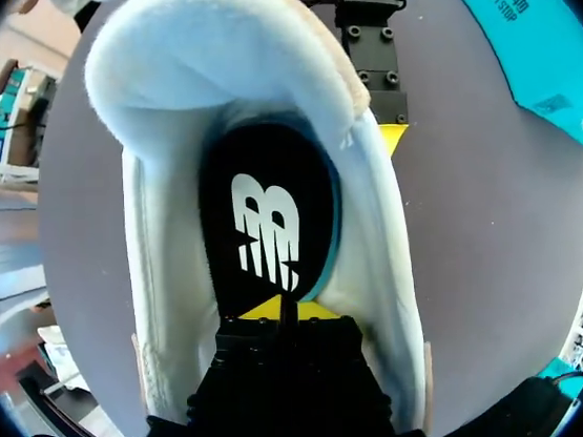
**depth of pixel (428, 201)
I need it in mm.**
125 mm

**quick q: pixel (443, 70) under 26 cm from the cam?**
yes

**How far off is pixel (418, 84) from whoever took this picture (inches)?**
4.7 in

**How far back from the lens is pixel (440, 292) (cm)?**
12.7 cm

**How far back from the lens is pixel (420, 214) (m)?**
0.126 m

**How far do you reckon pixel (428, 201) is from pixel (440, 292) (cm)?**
6.7 cm

